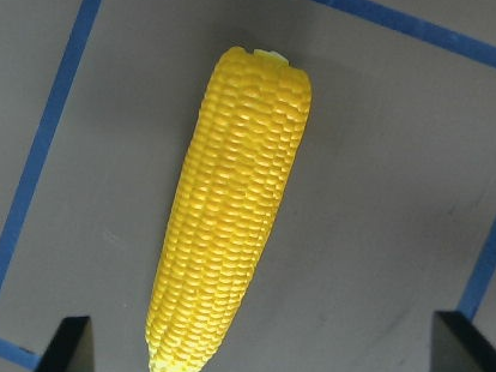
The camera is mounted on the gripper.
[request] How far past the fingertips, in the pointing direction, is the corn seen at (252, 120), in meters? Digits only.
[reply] 0.09
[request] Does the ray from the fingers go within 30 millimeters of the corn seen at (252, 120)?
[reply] No.
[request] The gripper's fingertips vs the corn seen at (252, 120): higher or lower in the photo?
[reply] Lower.
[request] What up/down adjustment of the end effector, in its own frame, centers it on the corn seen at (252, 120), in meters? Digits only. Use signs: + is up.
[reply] 0.05
